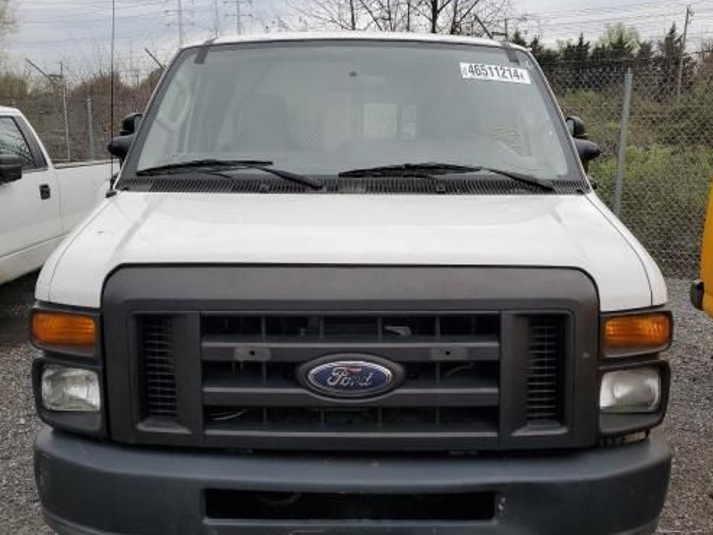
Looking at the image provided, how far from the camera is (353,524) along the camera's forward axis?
2.12 meters

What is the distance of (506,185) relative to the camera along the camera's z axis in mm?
2945

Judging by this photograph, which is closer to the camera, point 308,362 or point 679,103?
point 308,362

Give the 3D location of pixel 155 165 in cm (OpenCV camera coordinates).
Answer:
(-87, -44, 315)

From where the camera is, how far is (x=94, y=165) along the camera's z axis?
8005 millimetres

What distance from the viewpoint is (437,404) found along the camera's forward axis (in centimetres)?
215

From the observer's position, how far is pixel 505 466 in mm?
2169

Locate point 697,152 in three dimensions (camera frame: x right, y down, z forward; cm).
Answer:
(405, -136, 863)

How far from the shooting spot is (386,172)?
3.00 metres

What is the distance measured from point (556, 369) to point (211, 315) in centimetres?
105

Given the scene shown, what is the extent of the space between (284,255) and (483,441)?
83cm

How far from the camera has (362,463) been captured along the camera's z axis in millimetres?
2174

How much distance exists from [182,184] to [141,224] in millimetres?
489

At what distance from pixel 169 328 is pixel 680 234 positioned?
25.7 ft

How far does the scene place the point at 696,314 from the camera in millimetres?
6990

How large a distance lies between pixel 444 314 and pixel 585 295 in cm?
43

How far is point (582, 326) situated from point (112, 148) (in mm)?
2538

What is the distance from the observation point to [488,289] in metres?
2.13

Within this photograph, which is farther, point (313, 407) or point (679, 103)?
point (679, 103)

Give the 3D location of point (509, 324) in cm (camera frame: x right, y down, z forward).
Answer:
(45, 17, 213)

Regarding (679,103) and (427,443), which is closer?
(427,443)
